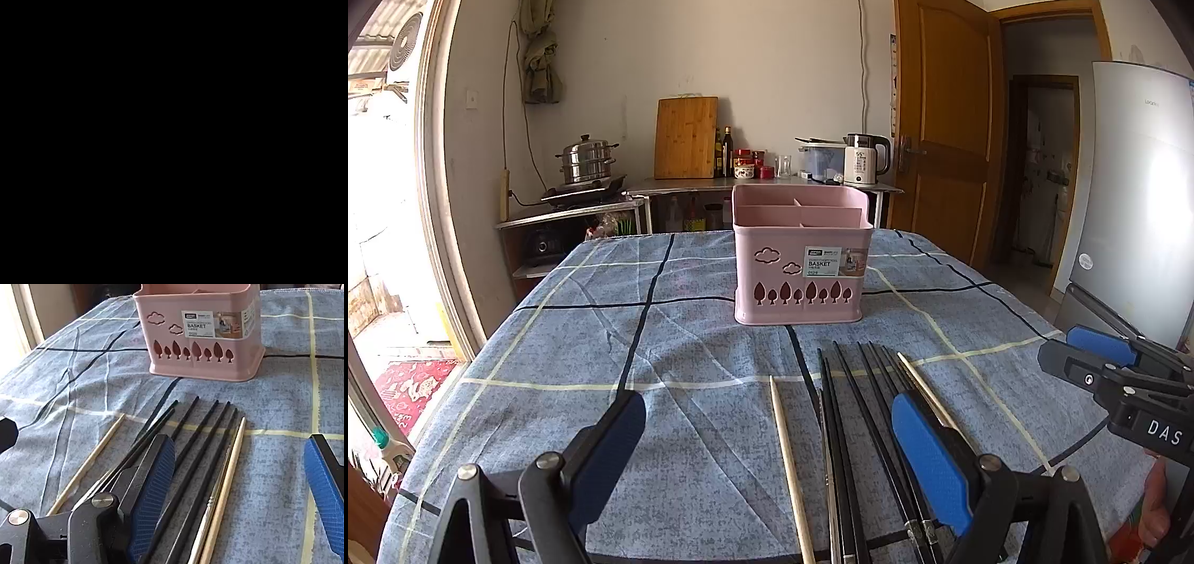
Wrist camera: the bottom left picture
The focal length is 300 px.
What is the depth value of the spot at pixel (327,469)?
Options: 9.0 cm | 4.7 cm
9.0 cm
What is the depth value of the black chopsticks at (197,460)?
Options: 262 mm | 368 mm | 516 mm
262 mm
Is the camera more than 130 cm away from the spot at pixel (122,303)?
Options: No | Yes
No
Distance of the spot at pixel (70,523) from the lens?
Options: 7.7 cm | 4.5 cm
7.7 cm
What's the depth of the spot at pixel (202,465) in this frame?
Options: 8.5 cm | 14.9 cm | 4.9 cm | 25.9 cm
25.9 cm
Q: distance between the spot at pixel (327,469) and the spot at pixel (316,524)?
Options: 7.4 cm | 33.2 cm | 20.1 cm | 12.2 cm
12.2 cm
